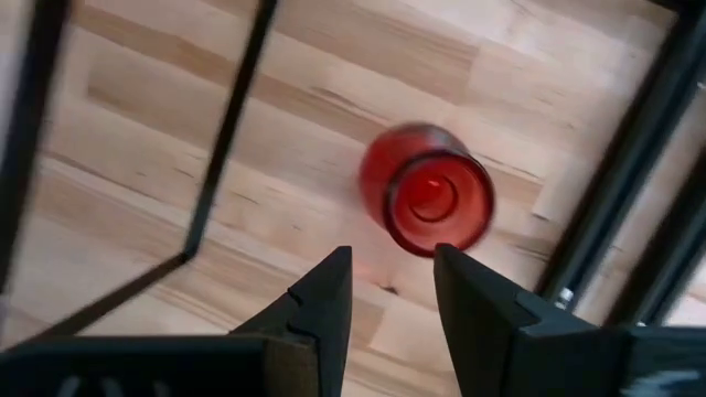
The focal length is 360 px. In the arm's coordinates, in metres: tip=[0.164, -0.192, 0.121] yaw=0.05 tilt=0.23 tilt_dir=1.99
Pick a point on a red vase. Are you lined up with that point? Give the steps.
Red vase: pixel (425, 183)
Where the gripper would land: (394, 235)
Gap right in the picture ≈ 0.012 m
Gap up in the picture ≈ 0.019 m
Picture right, in the arm's axes = (cos(yaw), sin(yaw)) = (cos(0.05), sin(0.05)) = (0.999, 0.050)
Picture up, in the arm's axes = (-sin(yaw), cos(yaw)) = (-0.050, 0.999)
Move = gap right × picture right + gap up × picture up = 0.012 × (0.999, 0.050) + 0.019 × (-0.050, 0.999) = (0.011, 0.020) m
Goal = tip + move = (0.164, -0.192) + (0.011, 0.020) = (0.175, -0.172) m
Distance to move = √(0.011² + 0.020²) = 0.023 m
Lined up (within 0.02 m)? 0.023 ≥ 0.02, so no
